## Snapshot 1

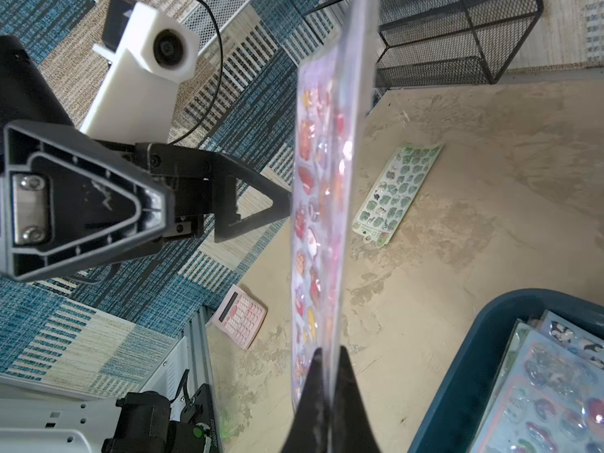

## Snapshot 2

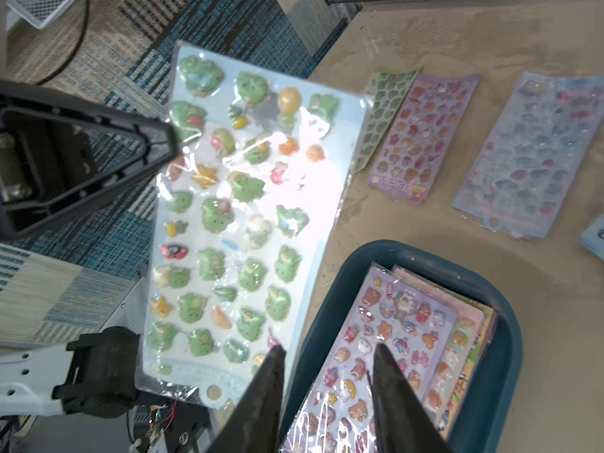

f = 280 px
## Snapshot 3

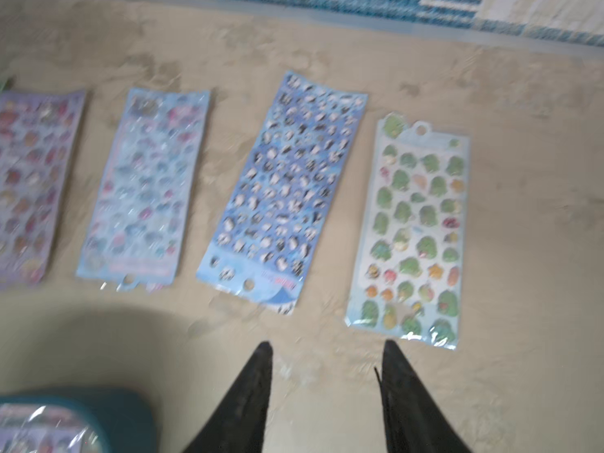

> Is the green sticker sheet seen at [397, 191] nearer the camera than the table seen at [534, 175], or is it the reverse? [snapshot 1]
The table, I think.
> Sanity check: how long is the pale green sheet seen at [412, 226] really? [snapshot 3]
Best guess, 0.194 metres.
